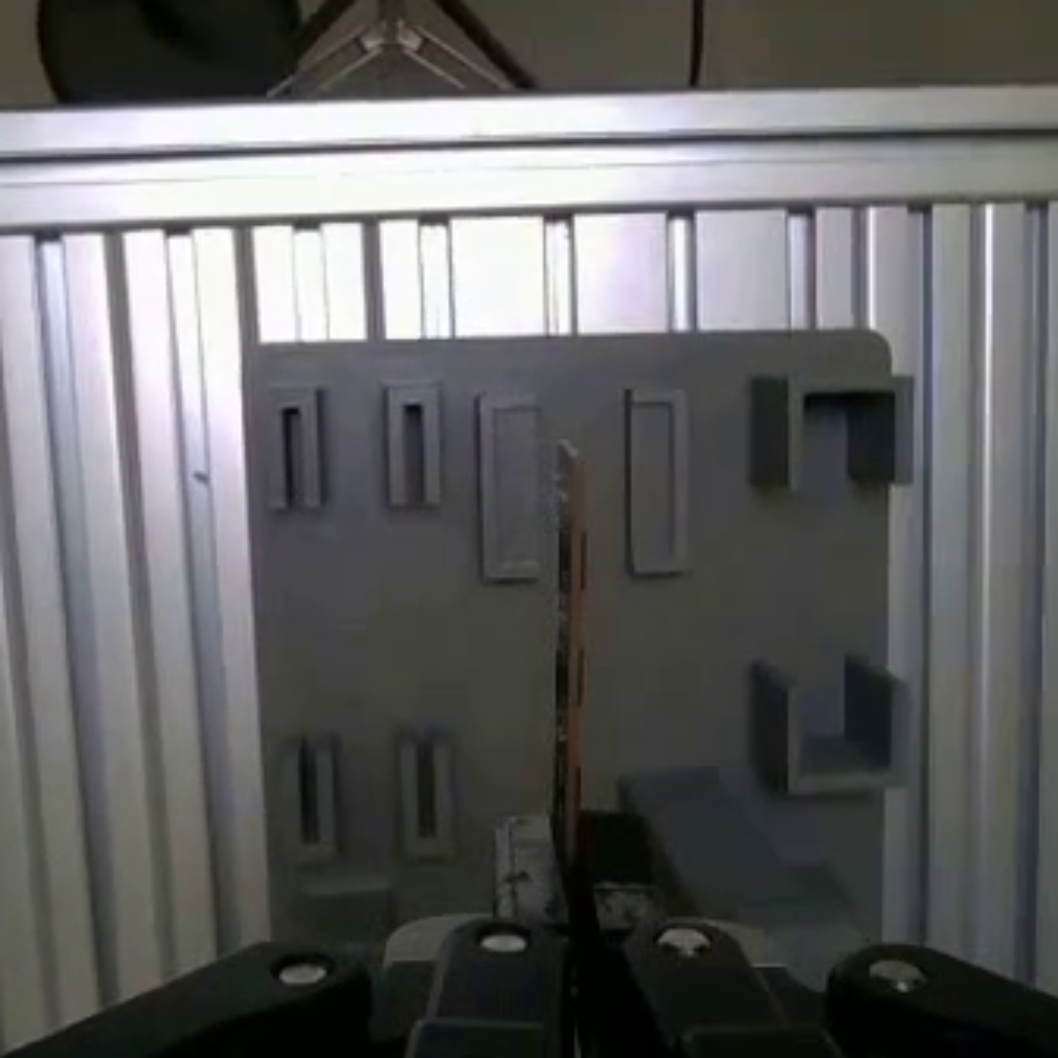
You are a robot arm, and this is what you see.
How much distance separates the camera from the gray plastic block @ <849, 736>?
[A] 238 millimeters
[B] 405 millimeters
[B]

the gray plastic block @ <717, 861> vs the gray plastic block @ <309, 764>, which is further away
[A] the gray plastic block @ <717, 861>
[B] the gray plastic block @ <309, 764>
[B]

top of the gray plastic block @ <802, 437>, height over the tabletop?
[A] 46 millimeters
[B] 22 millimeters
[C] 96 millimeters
[A]

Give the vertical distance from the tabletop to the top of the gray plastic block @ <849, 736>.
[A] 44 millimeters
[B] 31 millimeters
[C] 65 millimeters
[A]

